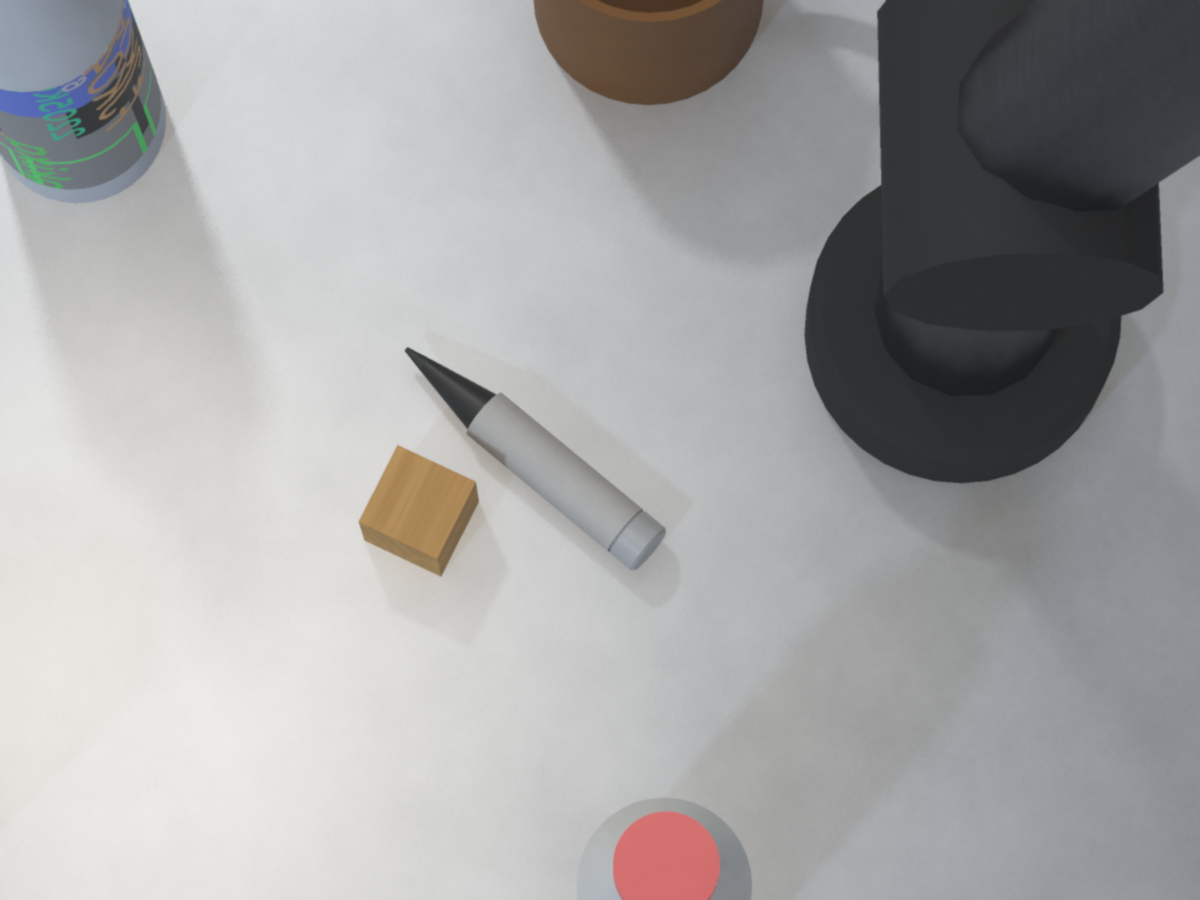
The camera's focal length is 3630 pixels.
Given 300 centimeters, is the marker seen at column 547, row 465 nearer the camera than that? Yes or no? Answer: Yes.
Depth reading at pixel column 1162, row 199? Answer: From where the picture was taken, pixel column 1162, row 199 is about 121.7 centimeters away.
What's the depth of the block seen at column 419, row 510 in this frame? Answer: The block seen at column 419, row 510 has a depth from the camera of 116.4 centimeters.
